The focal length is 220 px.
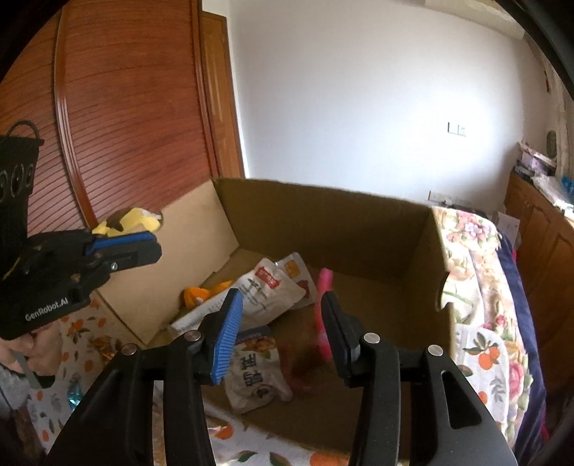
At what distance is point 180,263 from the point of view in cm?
26.8

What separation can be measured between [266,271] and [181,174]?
837 millimetres

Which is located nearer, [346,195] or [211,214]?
[346,195]

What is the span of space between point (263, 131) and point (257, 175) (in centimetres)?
47.4

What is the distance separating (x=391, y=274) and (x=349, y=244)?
7.0 centimetres

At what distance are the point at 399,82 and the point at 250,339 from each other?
1.791 meters

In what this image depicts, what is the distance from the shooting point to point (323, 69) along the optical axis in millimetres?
1338

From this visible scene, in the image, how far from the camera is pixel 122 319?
0.616 feet

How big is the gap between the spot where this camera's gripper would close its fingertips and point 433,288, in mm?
116

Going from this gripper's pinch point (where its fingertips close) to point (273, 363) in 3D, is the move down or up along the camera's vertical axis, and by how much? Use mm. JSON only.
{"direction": "down", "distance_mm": 86}

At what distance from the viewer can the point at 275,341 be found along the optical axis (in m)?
0.210

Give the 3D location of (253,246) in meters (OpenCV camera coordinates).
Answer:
(-0.044, 0.014, 0.347)

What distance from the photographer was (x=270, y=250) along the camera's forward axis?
1.096 feet

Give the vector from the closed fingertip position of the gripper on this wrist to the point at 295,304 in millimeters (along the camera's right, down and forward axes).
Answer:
(14, 39, 110)

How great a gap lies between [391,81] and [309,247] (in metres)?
1.645

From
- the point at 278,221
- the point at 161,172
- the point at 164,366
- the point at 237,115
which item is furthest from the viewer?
the point at 237,115

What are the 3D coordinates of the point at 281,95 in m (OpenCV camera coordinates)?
(0.002, -1.209, 1.611)

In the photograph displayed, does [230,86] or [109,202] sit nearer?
[109,202]

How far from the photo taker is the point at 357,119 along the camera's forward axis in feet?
4.808

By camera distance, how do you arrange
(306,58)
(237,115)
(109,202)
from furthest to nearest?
(237,115) > (306,58) > (109,202)

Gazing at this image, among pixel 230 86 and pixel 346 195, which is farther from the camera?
pixel 230 86

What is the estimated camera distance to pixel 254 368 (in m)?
0.185

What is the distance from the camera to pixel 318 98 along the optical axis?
1504 mm

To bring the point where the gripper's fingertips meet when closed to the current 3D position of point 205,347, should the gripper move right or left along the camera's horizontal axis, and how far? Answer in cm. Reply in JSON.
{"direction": "left", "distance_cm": 3.0}

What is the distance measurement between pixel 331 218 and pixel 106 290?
0.270 meters

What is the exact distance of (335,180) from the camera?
1.843 m

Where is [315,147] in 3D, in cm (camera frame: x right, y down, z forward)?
(29.5, -76.9, 175.6)
